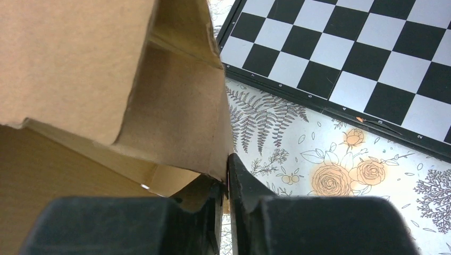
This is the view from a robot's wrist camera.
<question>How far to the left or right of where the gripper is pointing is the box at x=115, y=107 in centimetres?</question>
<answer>Left by 3 centimetres.</answer>
